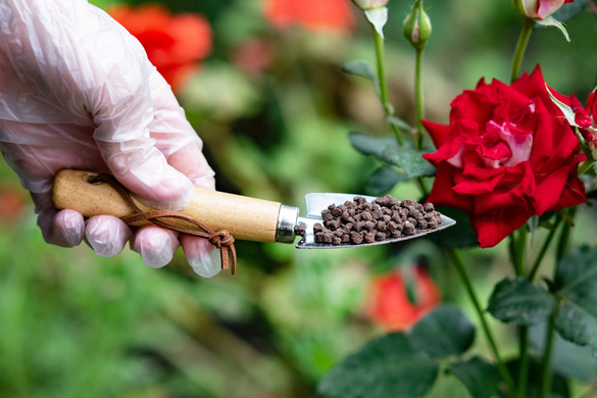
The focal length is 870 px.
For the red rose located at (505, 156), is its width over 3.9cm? Yes.
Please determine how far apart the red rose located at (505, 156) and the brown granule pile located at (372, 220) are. 7.1cm.
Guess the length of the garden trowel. 20.2cm.
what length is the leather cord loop 8.2cm.
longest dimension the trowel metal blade 8.0cm.
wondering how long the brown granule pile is 7.1cm.
